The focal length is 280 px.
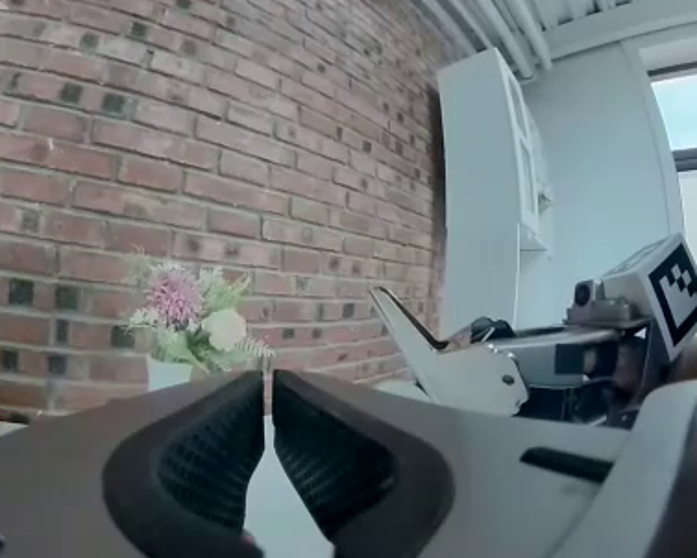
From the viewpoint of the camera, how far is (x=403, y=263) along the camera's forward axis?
0.97 m

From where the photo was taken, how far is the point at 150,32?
13.00 inches

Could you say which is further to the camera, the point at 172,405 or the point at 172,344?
the point at 172,344

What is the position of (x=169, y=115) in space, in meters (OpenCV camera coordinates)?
(-0.326, -0.310, 0.394)

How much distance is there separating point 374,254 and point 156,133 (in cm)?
65.9

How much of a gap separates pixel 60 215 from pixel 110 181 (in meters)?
0.10

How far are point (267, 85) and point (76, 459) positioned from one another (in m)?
0.72

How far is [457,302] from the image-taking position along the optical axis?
1011 millimetres

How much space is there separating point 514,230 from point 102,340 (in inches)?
43.72

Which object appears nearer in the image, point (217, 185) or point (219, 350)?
point (219, 350)

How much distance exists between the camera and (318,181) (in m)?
0.68

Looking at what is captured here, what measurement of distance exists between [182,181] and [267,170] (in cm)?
19.6

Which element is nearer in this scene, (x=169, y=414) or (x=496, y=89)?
(x=169, y=414)

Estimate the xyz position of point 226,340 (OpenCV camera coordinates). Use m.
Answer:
(-0.124, 0.068, 0.273)

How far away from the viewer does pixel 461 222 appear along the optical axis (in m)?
1.01

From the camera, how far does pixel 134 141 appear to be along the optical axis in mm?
356

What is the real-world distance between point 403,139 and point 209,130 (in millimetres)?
718

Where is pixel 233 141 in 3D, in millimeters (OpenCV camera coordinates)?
(-229, -288, 500)

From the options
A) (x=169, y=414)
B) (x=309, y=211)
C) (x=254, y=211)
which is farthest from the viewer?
(x=309, y=211)

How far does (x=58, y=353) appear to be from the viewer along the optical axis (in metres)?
0.30

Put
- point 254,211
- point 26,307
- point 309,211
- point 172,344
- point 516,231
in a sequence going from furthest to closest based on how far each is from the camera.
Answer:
point 516,231
point 309,211
point 254,211
point 26,307
point 172,344

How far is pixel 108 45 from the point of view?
0.28 meters

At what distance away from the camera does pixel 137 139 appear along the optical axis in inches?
14.20
